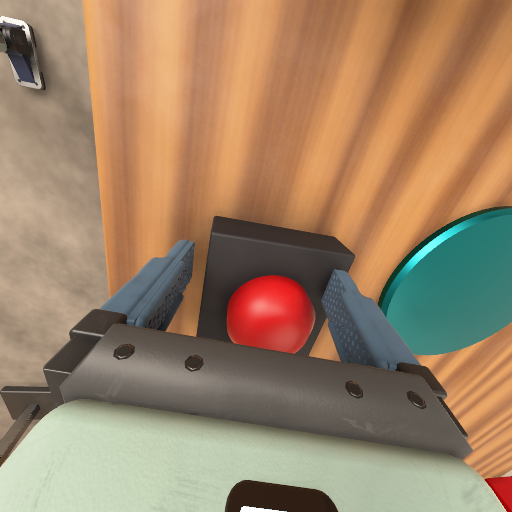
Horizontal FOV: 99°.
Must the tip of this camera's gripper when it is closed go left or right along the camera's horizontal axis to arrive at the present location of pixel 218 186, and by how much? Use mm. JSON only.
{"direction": "left", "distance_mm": 30}

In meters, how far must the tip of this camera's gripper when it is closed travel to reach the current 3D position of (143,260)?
0.094

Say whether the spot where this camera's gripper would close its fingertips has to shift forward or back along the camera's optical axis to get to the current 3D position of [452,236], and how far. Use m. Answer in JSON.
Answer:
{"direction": "forward", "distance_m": 0.030}

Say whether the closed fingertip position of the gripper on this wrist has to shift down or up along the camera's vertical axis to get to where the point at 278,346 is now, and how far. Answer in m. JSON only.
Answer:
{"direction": "down", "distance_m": 0.047}

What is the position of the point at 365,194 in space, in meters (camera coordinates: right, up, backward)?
(0.084, 0.047, -0.167)

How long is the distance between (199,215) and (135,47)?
95 millimetres

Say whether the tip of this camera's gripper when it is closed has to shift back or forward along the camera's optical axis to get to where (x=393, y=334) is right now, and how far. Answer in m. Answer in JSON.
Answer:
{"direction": "back", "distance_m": 0.055}

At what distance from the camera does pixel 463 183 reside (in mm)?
172

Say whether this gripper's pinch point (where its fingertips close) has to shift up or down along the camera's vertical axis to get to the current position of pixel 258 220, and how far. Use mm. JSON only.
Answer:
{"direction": "up", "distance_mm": 39}

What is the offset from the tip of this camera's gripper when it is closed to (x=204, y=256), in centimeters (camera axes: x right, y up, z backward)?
(-4.5, 1.1, -2.3)

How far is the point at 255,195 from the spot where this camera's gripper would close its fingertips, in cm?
5.6

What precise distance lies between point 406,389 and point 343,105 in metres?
0.154

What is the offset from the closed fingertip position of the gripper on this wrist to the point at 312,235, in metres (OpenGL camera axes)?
(0.040, 0.028, -0.016)

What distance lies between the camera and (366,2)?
11.7 cm

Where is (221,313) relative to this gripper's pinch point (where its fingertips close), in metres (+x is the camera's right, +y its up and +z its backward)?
(-0.029, -0.030, -0.007)

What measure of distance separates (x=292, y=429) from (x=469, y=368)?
399 millimetres

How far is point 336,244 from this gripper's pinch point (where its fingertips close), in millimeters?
60

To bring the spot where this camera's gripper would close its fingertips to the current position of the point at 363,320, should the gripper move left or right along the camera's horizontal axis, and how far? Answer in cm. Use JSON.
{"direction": "right", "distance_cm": 4.7}

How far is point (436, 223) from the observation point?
187 mm

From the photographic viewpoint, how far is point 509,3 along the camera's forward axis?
0.408 feet
